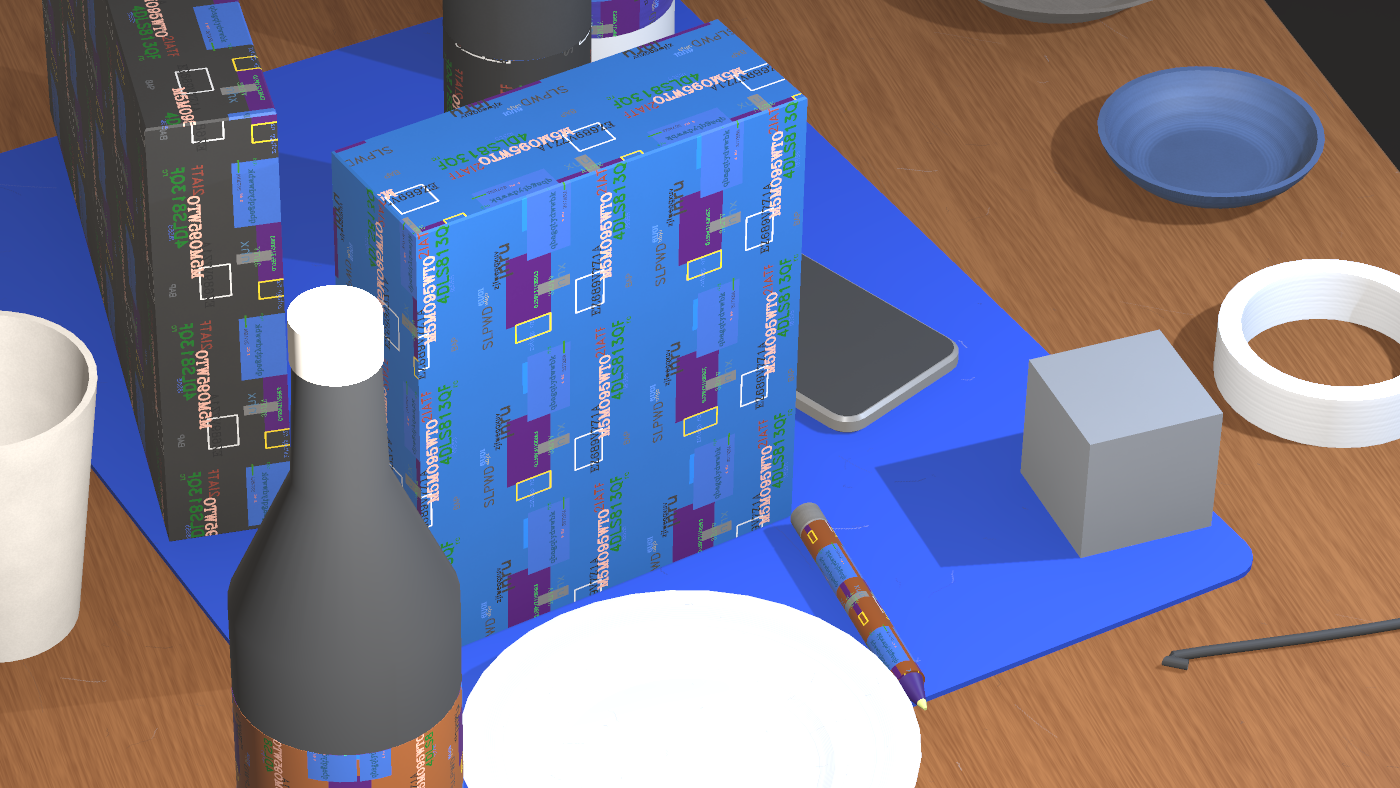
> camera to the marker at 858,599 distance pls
190 cm
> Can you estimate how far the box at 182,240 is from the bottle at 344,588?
29 cm
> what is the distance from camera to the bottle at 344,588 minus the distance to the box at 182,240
-25 cm
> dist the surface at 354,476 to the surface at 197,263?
30 cm
